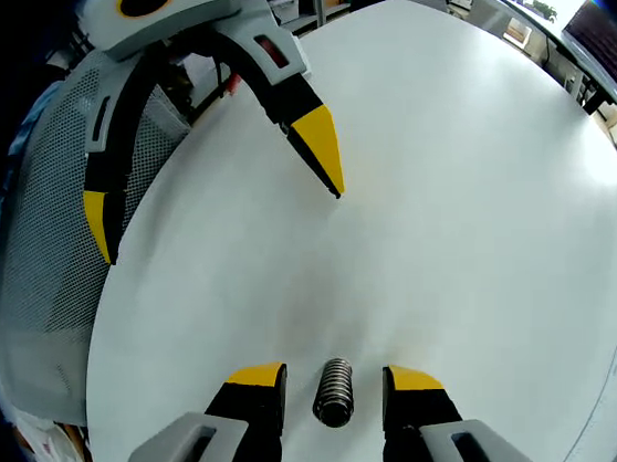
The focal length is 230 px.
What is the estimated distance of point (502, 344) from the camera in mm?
107

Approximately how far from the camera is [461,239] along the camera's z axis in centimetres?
13.4

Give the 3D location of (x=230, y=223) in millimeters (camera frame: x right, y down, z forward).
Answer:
(-54, -6, 156)

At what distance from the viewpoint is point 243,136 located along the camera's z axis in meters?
0.178

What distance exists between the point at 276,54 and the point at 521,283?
21.5 centimetres

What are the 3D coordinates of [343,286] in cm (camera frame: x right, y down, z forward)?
(2.1, 3.3, 13.5)

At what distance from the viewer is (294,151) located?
6.56 inches

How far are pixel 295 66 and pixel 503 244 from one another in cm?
17.6

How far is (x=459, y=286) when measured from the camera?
0.125 metres

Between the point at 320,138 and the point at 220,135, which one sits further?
the point at 220,135

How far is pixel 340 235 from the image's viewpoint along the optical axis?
0.144m

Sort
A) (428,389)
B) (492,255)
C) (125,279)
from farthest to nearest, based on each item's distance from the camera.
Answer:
1. (125,279)
2. (492,255)
3. (428,389)

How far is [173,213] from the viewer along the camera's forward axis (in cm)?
16.6

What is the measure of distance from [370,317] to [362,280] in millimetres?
23

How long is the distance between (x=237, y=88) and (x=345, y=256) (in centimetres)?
19.8

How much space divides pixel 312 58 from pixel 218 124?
0.124 meters

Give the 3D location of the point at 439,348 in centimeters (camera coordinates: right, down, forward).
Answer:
(8.1, 7.2, 11.6)

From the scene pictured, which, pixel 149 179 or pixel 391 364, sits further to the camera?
pixel 149 179

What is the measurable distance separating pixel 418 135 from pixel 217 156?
161 mm

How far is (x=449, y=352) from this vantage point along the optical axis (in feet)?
0.373

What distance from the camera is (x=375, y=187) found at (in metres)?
0.151

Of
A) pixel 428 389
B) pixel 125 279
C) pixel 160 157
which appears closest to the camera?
pixel 428 389

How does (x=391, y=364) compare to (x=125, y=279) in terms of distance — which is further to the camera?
(x=125, y=279)
